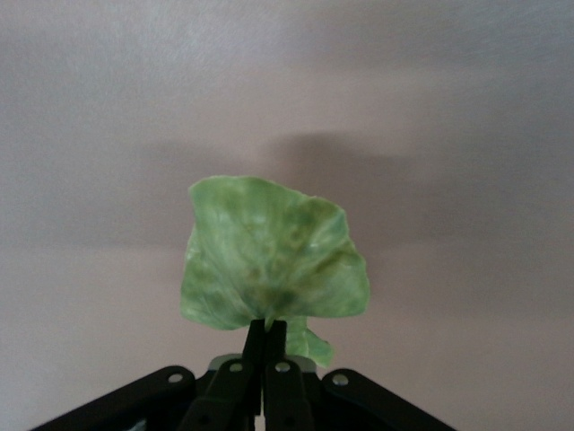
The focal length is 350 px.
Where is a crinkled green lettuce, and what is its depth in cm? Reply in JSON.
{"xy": [272, 255], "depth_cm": 15.0}
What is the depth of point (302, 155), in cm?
22.3
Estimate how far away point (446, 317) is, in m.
0.279
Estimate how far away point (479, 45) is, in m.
0.188
